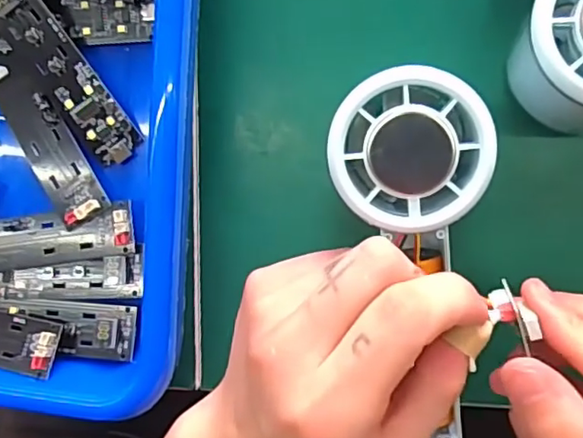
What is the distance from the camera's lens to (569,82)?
0.19 metres

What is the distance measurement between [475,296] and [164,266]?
4.75 inches

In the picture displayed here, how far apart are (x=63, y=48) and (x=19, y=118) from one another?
4.0 cm

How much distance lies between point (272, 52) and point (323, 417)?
0.16 m

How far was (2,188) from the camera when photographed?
0.879 feet

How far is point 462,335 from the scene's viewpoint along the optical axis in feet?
0.64

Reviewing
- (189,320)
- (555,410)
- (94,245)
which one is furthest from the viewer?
(189,320)

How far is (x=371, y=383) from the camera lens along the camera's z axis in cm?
17.4

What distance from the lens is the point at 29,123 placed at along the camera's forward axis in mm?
257

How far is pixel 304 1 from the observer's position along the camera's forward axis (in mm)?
257

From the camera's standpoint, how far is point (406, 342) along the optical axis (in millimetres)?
173

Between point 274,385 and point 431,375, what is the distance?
54 millimetres

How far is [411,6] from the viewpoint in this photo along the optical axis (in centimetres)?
25.5

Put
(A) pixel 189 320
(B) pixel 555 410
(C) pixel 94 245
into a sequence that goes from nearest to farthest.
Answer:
(B) pixel 555 410 → (C) pixel 94 245 → (A) pixel 189 320

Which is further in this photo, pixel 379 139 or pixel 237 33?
pixel 237 33

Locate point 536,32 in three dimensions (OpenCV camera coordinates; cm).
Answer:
(8.3, -6.4, 19.3)

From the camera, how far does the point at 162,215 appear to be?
23.2 cm

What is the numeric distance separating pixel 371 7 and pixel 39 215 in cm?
17.8

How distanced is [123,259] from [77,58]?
9.0 centimetres

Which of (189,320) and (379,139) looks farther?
(189,320)

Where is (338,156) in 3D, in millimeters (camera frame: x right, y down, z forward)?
(17, -23, 205)

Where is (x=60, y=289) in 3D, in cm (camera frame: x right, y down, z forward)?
(-10.4, 3.1, 26.1)

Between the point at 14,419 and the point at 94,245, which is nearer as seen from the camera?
the point at 94,245
